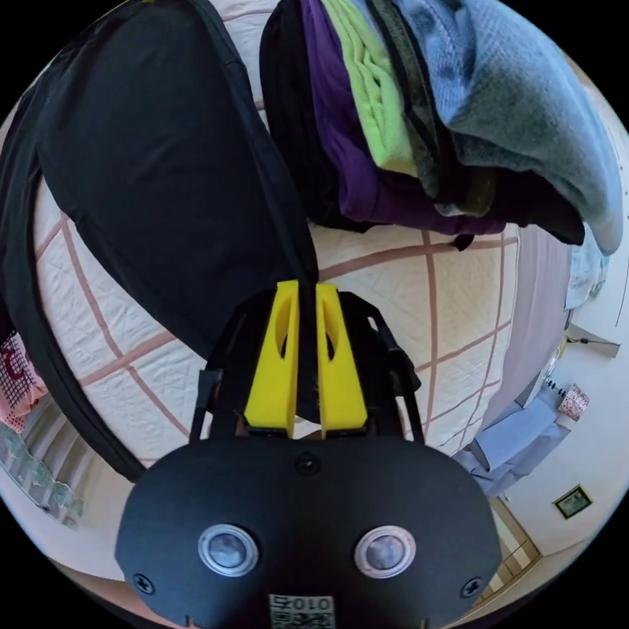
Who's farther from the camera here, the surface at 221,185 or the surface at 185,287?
surface at 185,287
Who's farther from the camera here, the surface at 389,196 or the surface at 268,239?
surface at 268,239
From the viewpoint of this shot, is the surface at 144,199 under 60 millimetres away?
No
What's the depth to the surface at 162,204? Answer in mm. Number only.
134
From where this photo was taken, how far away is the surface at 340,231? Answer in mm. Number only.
193
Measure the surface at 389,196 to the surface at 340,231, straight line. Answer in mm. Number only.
63
